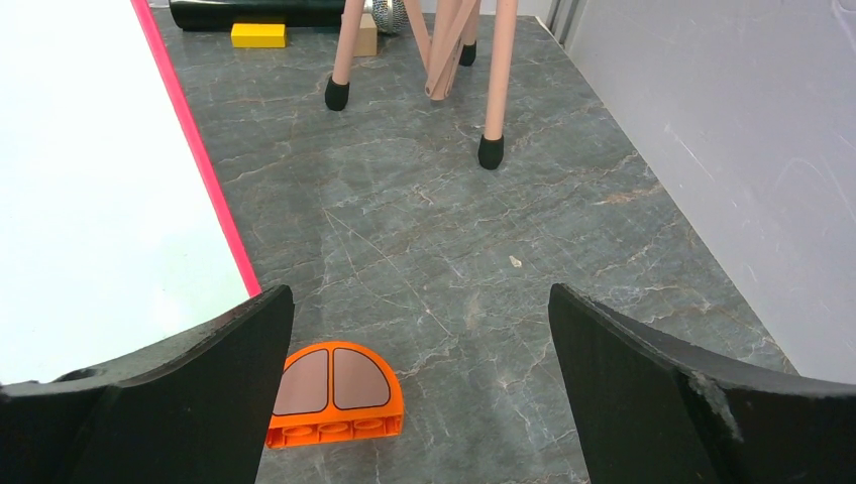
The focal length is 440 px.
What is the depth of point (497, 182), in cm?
33.8
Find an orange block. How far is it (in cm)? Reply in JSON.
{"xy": [333, 392], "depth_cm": 19.1}
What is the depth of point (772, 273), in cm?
29.4
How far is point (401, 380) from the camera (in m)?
0.231
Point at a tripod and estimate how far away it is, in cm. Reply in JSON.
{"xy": [443, 49], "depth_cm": 34.0}
